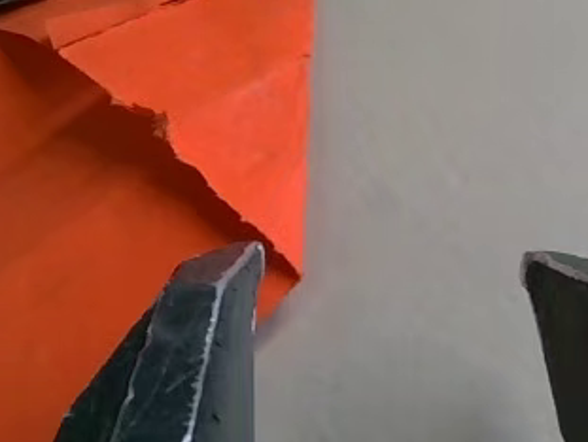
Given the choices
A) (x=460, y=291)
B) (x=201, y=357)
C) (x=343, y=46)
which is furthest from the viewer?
(x=343, y=46)

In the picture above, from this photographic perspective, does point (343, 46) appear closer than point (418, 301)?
No

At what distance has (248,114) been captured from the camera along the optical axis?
144 millimetres

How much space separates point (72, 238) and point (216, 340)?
0.237ft

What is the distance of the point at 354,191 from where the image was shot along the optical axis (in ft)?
0.485

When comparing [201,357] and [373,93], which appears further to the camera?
[373,93]

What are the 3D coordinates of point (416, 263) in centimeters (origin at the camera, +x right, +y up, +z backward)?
(2.3, -0.8, -13.7)

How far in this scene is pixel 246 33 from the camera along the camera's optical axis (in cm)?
16.0

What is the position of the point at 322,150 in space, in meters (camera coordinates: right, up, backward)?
(0.006, 0.015, -0.155)

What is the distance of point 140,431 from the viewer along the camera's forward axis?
0.065 metres

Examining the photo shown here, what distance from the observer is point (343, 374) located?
12.7 cm

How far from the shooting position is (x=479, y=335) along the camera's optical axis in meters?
0.126

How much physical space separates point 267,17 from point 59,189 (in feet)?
0.189

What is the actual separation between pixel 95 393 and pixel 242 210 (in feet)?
0.218

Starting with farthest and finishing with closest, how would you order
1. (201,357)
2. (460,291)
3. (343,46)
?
1. (343,46)
2. (460,291)
3. (201,357)

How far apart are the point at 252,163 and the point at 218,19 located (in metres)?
0.041

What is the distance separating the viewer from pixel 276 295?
0.132 metres

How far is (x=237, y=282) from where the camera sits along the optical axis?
0.086 m

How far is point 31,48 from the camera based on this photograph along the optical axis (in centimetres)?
16.9

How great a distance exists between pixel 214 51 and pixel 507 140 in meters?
0.063

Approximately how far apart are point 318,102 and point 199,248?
0.150 feet

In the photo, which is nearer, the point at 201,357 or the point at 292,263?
the point at 201,357

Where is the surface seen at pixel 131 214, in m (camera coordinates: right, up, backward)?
(-0.030, 0.001, -0.141)
